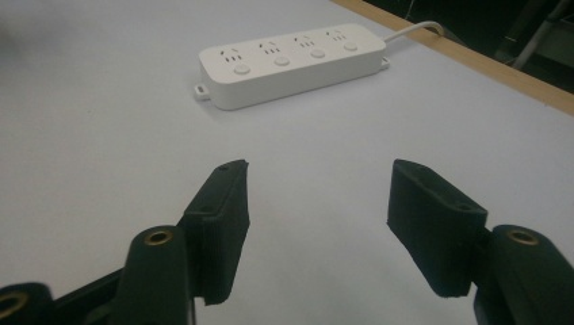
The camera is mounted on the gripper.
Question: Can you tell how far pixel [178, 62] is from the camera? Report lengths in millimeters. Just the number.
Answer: 335

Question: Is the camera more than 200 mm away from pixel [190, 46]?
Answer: yes

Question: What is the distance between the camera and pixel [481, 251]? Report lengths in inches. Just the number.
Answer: 3

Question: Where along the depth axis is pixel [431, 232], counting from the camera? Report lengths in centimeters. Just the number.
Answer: 8

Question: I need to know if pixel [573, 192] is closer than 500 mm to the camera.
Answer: yes

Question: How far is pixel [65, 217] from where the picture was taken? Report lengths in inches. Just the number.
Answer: 8

